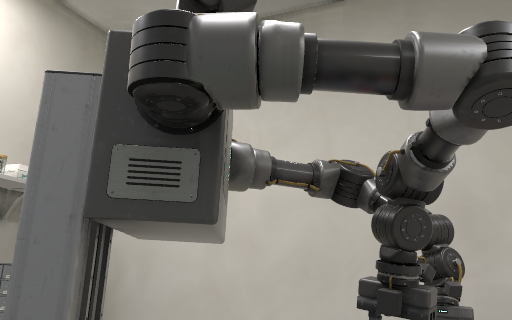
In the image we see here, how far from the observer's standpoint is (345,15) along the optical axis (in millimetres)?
2746

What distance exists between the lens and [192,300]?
108.02 inches

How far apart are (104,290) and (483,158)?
6.378ft

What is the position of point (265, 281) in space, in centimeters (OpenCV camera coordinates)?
(5.0, 64.0, 257.6)

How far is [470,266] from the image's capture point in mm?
2163

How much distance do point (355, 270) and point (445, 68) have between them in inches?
77.62

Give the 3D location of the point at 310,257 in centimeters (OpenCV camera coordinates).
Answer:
(27.8, 49.8, 249.9)

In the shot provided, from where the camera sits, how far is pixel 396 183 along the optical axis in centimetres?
73.5

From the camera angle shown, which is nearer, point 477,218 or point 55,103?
point 55,103

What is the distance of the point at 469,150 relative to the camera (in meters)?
2.281

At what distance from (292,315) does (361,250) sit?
1.582ft

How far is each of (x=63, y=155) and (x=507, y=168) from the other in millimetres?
2032

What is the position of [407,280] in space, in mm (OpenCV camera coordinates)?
(227, 180, 732)

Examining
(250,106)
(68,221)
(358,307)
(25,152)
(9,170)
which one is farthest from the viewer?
(25,152)

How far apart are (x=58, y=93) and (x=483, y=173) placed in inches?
78.78

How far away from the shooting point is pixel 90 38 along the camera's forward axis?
10.373 feet

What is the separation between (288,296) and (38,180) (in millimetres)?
1961

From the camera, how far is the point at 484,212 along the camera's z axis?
2.190 meters

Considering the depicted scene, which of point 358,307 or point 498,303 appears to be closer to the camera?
point 358,307

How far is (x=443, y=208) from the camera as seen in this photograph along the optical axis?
89.40 inches

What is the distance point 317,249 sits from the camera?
2.492 m

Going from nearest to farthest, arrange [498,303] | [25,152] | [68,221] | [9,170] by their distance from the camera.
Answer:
1. [68,221]
2. [498,303]
3. [9,170]
4. [25,152]

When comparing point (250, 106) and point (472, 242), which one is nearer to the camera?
point (250, 106)
